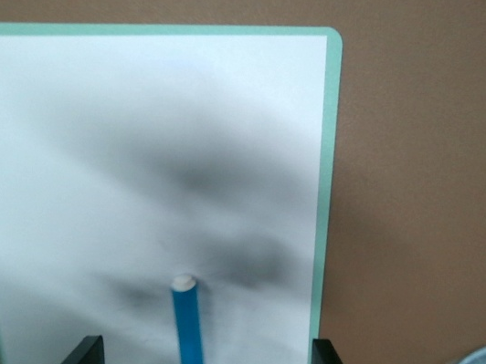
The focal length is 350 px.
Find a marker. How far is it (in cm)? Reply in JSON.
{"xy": [184, 287], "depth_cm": 22.1}
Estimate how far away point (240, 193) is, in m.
0.214
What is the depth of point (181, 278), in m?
0.228
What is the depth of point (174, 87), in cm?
19.7
